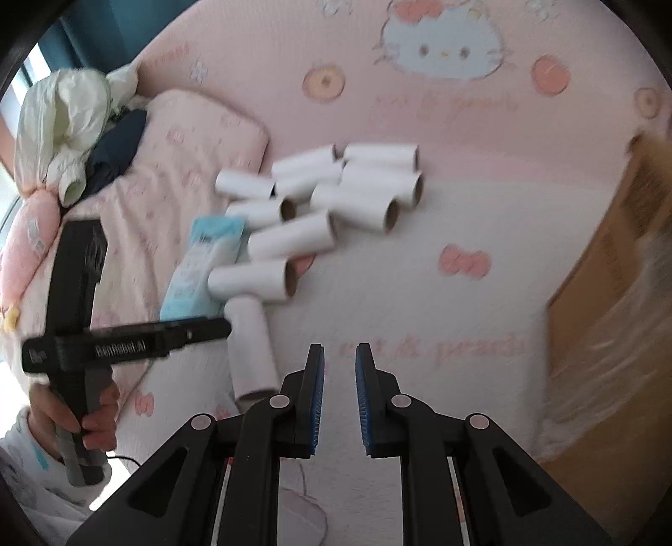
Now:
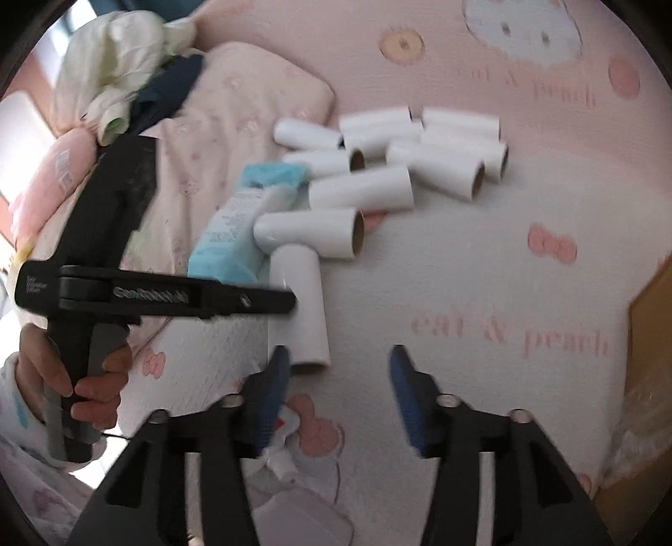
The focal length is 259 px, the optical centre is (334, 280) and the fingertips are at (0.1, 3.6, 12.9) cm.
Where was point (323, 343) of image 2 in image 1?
[272, 373]
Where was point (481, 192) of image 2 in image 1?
[397, 223]
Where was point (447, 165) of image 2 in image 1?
[362, 206]
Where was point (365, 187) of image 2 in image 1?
[293, 236]
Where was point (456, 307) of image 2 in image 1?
[376, 331]
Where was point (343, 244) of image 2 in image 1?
[278, 291]
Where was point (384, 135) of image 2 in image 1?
[310, 178]
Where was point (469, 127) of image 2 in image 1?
[387, 160]
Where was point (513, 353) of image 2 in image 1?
[426, 364]
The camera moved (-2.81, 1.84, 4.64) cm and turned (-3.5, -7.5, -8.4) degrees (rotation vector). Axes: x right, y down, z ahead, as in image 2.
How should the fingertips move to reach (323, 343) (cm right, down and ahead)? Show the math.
Match in image 1: (272, 373)
Lens distortion: too large to triangulate
Depth by eye ~ 17.4 cm
Right of the camera = (x - centre x) * depth / focal length = (323 - 334) * 17.4 / 259 = -0.7 cm
Down from the camera = (y - centre y) * depth / focal length = (343 - 280) * 17.4 / 259 = 4.2 cm
From the fingertips = (right, down, depth) - fingertips = (-0.7, 4.2, 17.4) - (0.1, 3.6, 12.9) = (-0.8, 0.6, 4.5) cm
Is that point where the fingertips would close? no
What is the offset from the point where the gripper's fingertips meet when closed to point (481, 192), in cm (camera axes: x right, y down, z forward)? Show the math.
Match in image 1: (397, 223)
Lens distortion: too large to triangulate
Depth by eye ~ 20.3 cm
Right of the camera ~ 13.6 cm
Down from the camera ~ -8.2 cm
From the fingertips = (right, down, depth) - fingertips = (13.6, -8.2, 20.3) - (0.1, 3.6, 12.9) = (13.5, -11.8, 7.4) cm
Is that point where the fingertips would close? no
